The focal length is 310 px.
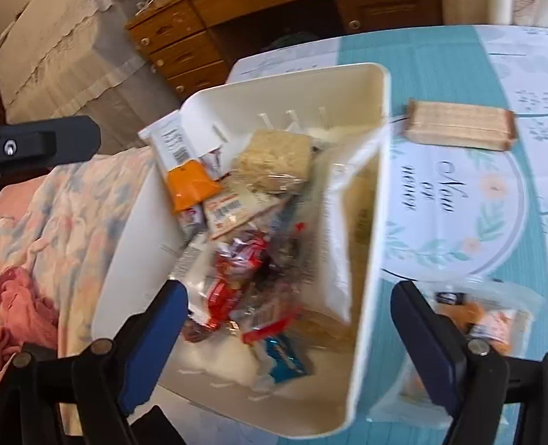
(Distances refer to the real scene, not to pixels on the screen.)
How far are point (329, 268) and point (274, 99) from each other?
0.232m

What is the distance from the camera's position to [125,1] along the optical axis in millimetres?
997

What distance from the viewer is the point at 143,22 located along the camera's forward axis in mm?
954

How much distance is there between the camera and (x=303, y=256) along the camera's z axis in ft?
0.693

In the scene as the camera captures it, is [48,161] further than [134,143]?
No

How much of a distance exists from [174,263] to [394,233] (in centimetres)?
24.5

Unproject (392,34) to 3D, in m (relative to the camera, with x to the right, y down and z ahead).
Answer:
(0.187, -0.298, 0.397)

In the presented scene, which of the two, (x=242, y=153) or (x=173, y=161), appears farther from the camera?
(x=173, y=161)

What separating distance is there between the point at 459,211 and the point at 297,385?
0.712 ft

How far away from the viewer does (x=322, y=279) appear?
187 millimetres

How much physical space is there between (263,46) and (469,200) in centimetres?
135.2

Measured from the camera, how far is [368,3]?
2.508 feet

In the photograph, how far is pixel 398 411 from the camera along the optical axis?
179 millimetres

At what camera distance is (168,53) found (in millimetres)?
1099

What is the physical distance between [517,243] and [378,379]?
0.172 m

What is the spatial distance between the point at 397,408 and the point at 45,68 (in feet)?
6.233

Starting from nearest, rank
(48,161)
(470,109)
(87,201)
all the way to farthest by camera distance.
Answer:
1. (48,161)
2. (470,109)
3. (87,201)

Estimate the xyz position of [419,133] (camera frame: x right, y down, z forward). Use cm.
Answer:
(15.4, -9.3, 29.1)

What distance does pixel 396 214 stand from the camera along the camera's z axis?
278 mm

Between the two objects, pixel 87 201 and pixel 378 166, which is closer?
pixel 378 166

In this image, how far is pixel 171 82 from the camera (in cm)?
125.2

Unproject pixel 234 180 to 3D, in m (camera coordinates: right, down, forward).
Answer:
(-0.038, -0.040, 0.295)

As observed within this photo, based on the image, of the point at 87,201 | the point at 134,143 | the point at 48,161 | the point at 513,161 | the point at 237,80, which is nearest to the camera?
the point at 48,161
